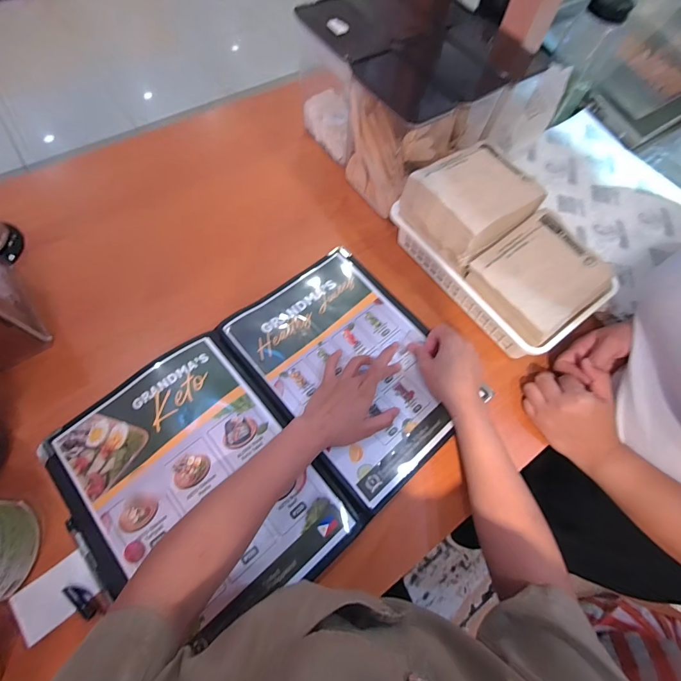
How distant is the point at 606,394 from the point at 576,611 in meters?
0.252

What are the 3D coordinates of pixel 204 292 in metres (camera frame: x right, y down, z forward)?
(-0.208, -0.074, 0.552)

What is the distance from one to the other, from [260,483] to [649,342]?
0.479 meters

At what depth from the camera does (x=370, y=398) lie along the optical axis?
1.413 ft

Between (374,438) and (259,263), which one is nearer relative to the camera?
(374,438)

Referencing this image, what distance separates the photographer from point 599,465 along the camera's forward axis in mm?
432

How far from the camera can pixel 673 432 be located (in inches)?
16.00

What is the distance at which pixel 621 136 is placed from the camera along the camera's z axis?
723 millimetres

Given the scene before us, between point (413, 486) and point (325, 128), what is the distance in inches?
23.32

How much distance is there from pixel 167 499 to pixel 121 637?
0.562 ft

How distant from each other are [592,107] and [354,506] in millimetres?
888

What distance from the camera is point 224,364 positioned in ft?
1.537

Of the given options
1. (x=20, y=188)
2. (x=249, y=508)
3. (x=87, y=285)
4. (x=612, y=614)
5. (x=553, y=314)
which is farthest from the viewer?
(x=612, y=614)

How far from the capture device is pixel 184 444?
0.423m

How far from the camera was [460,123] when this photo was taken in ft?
1.794

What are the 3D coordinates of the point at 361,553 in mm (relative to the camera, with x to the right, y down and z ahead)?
(23, 236, 400)

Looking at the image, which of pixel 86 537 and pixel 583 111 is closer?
pixel 86 537

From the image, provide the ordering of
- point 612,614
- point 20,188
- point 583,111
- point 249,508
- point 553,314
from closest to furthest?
point 249,508 → point 553,314 → point 20,188 → point 583,111 → point 612,614

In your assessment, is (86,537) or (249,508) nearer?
(249,508)

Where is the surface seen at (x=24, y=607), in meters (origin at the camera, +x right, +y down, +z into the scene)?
(-0.319, 0.269, 0.364)

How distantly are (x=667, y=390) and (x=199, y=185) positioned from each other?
0.737 metres

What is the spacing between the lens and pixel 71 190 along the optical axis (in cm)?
61.1

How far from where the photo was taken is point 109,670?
21.9 centimetres
